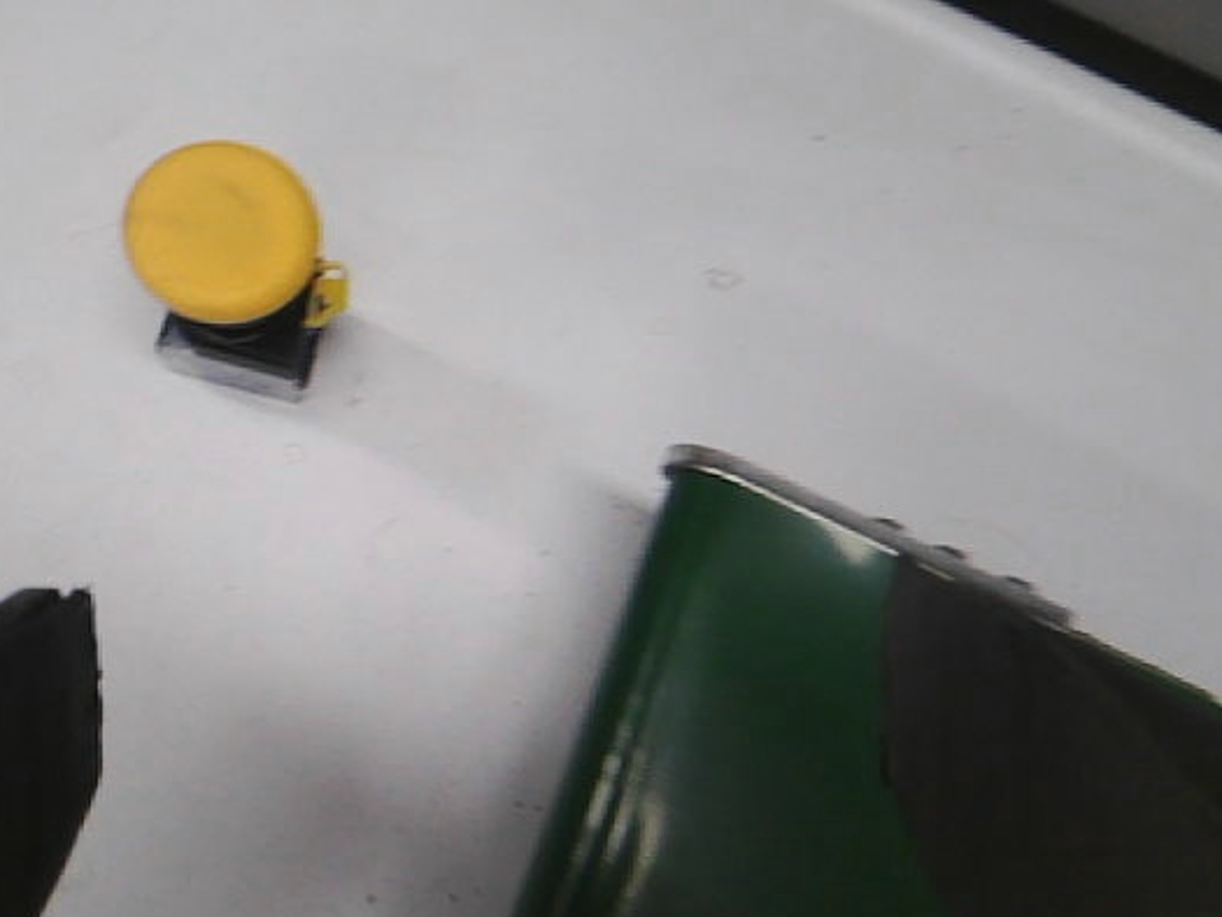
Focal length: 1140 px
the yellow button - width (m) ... 0.04
